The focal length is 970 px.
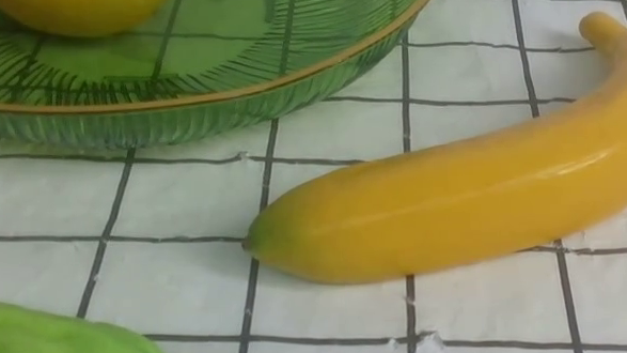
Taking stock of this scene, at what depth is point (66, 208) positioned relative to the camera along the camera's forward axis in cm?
33.0

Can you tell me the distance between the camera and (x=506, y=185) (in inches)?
11.37

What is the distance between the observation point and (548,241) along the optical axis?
306 mm

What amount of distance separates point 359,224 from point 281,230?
0.079 feet

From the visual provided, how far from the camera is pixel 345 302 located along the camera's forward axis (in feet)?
0.965

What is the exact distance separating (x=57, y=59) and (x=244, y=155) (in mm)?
97

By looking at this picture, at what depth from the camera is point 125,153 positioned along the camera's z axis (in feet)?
1.154

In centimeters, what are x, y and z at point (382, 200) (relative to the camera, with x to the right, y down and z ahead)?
(2.1, 0.7, 28.8)

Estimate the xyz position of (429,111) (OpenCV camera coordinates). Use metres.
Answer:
(0.044, -0.025, 0.368)

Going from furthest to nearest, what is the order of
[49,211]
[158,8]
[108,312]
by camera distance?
[158,8], [49,211], [108,312]

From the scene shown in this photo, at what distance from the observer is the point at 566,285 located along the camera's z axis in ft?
0.975

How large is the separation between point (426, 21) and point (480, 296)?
161 millimetres

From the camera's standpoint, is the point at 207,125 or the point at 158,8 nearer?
the point at 207,125

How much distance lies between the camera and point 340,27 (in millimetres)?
412

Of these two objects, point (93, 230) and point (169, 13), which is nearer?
point (93, 230)

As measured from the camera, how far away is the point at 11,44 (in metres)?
0.405

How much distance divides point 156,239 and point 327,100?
94 mm

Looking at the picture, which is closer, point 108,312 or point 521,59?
point 108,312

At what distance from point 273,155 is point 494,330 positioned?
108 mm

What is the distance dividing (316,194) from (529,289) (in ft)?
0.238

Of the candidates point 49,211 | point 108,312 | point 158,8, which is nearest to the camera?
point 108,312

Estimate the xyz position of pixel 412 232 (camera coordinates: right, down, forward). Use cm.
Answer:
(3.0, 1.7, 28.7)

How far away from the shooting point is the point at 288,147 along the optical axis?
353 millimetres
